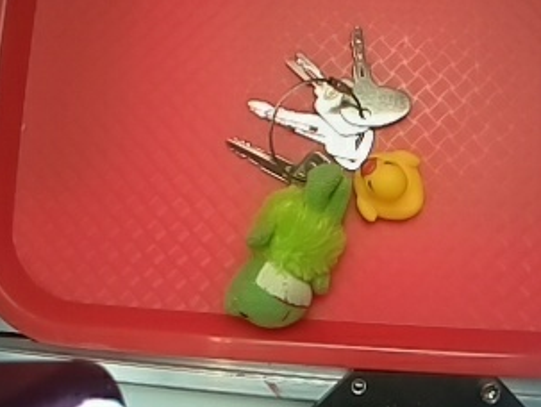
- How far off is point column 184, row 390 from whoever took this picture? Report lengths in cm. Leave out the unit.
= 30.2
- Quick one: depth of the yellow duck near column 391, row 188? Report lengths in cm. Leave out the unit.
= 27.9
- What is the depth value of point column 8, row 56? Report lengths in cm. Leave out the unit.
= 30.7
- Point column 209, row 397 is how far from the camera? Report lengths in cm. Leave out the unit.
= 30.0
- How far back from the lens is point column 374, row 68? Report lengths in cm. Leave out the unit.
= 29.1
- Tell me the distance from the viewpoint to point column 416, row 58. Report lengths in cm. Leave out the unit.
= 28.9
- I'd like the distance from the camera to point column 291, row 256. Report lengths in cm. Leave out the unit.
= 26.9
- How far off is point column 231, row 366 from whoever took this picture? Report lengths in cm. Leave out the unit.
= 29.4
